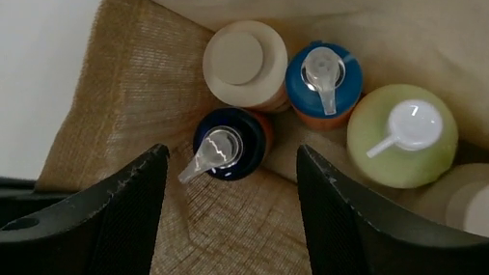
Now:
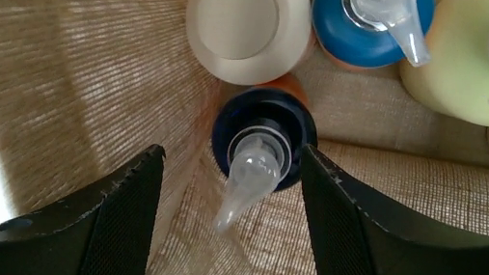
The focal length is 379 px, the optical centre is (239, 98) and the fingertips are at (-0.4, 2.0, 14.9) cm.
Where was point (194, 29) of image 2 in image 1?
[208, 55]
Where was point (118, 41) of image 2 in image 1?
[160, 40]
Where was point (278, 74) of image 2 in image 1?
[250, 104]
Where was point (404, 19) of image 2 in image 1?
[327, 87]
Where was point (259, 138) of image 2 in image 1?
[226, 134]
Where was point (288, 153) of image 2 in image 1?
[240, 152]
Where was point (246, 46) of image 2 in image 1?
[235, 77]
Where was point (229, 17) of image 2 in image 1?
[232, 56]
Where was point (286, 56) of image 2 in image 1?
[260, 94]
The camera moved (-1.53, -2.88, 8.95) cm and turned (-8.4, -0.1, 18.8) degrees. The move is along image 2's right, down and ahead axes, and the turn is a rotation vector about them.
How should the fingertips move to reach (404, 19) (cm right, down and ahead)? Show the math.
Same point in image 1: (327, 87)
Lens distortion: small
With the camera's turn undone = (327, 87) rotated by (8.4, 0.1, -18.8) degrees = (312, 3)
Disparity in x = 312 − 404 = -92 px
Pixels from centre = 312 − 239 = 73 px
Depth = (focal length × move right − pixels from centre × move ahead) ÷ disparity = (379 × (-1.53) − 73 × 8.95) ÷ (-92) = (-579.87 − 653.35) ÷ (-92) = -1233.22 ÷ (-92) = 13.4 cm
Right of the camera = (x − centre x) × depth ÷ focal length = (404 − 239) × 13.4 ÷ 379 = 5.8 cm
Down from the camera = (y − centre y) × depth ÷ focal length = (19 − 98) × 13.4 ÷ 379 = -2.8 cm
From the fingertips = (right, down, depth) − fingertips = (5.8, -2.8, 13.4) − (-0.4, 2.0, 14.9) = (6.2, -4.8, -1.5) cm
Between the fingers? no
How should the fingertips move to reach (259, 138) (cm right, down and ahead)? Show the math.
Same point in image 1: (226, 134)
Lens distortion: small
With the camera's turn undone = (226, 134) rotated by (8.4, 0.1, -18.8) degrees = (230, 81)
Disparity in y = 81 − 138 = -57 px
Pixels from centre = 81 − 98 = -17 px
Depth = (focal length × move down − pixels from centre × move ahead) ÷ disparity = (379 × (-2.88) − (-17) × 8.95) ÷ (-57) = (-1091.52 − (-152.15)) ÷ (-57) = -939.37 ÷ (-57) = 16.5 cm
Right of the camera = (x − centre x) × depth ÷ focal length = (259 − 239) × 16.5 ÷ 379 = 0.9 cm
Down from the camera = (y − centre y) × depth ÷ focal length = (138 − 98) × 16.5 ÷ 379 = 1.7 cm
From the fingertips = (right, down, depth) − fingertips = (0.9, 1.7, 16.5) − (-0.4, 2.0, 14.9) = (1.3, -0.3, 1.6) cm
Between the fingers? maybe
